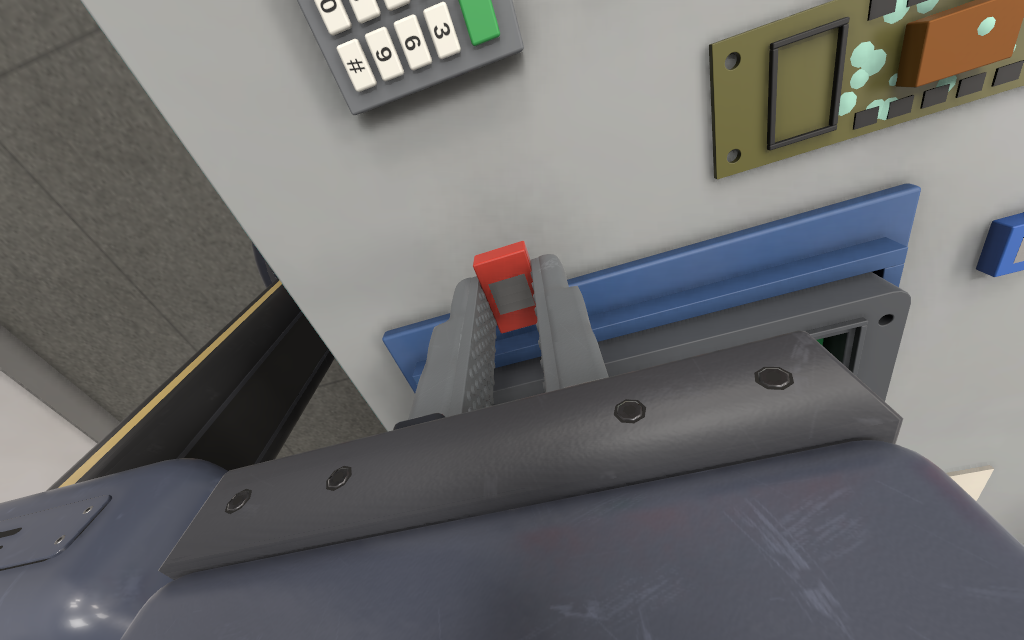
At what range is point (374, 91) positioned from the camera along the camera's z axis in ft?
0.46

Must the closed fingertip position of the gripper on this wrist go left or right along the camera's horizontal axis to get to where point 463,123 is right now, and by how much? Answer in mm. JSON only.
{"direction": "left", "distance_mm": 19}

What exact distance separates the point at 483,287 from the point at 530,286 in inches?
0.69

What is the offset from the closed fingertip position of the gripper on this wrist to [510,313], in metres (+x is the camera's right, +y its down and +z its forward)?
(-0.001, 0.010, -0.002)

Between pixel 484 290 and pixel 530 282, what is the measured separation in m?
0.02

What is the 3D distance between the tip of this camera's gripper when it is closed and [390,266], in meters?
0.07

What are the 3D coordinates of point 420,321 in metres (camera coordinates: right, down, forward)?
(-0.047, 0.001, 0.204)

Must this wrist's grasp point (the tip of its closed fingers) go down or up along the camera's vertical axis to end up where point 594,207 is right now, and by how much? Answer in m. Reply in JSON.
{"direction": "up", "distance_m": 0.037}

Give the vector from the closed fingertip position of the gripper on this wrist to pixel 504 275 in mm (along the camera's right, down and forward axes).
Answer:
(-3, -4, -11)

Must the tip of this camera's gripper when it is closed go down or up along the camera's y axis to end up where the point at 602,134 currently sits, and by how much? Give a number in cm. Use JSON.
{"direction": "up", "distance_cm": 6.2}

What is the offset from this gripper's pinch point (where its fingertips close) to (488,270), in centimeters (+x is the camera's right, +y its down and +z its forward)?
(-0.9, -0.6, -1.2)

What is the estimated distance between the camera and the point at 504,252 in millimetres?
143

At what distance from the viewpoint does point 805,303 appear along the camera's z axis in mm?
168

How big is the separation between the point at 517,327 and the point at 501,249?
0.03 m

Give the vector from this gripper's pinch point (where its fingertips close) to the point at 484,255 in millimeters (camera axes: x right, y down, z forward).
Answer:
(-10, -12, -9)

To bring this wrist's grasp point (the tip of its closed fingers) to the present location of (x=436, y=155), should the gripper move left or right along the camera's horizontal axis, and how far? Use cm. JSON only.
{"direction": "left", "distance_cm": 3.1}

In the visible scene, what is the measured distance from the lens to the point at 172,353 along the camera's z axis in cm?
126.9

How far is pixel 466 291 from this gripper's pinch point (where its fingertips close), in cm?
2.2

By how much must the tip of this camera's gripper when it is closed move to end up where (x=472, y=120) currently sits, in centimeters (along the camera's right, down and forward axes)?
(-1.6, -6.6, 0.0)

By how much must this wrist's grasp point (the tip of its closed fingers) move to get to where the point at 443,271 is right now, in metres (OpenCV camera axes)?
(-0.033, -0.011, 0.035)
